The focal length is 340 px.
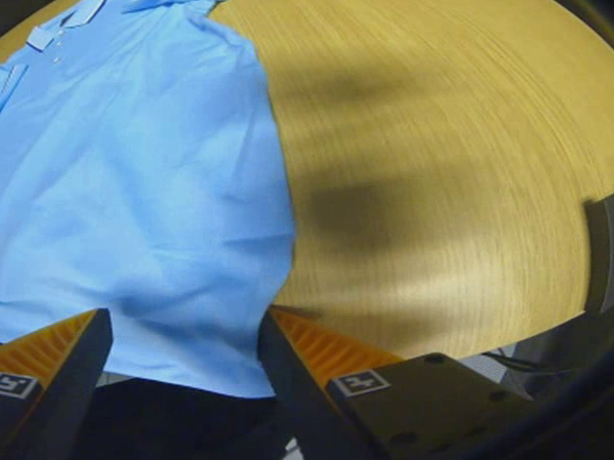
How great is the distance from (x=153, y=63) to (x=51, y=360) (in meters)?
0.27

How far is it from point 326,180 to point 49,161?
0.808ft

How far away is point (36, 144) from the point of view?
0.23 m

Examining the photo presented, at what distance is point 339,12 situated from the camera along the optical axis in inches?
8.34

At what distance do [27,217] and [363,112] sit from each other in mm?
295

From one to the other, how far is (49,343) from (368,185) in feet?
0.59

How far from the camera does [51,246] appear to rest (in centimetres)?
20.4

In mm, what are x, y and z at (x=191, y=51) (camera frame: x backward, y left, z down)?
(-221, 85, -168)

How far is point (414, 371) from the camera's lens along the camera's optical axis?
0.333 feet

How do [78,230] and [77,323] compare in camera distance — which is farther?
[78,230]

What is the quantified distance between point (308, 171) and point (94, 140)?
0.594 feet

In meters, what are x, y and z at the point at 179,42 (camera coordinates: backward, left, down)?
(-0.226, 0.098, -0.186)

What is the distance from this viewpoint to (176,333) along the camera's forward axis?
0.18 meters

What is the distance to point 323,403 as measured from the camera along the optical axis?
3.55 inches

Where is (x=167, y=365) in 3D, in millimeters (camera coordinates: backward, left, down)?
(-167, 73, 94)

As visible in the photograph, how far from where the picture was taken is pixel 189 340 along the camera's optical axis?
17.3 centimetres

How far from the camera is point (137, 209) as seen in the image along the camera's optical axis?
7.91 inches

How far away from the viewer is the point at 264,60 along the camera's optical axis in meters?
0.21

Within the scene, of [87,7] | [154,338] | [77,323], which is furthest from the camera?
[87,7]

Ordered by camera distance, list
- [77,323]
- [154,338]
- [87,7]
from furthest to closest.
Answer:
1. [87,7]
2. [154,338]
3. [77,323]

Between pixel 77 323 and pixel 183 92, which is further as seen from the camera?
pixel 183 92

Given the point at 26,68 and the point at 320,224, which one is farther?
the point at 26,68

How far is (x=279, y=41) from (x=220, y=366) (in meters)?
0.26
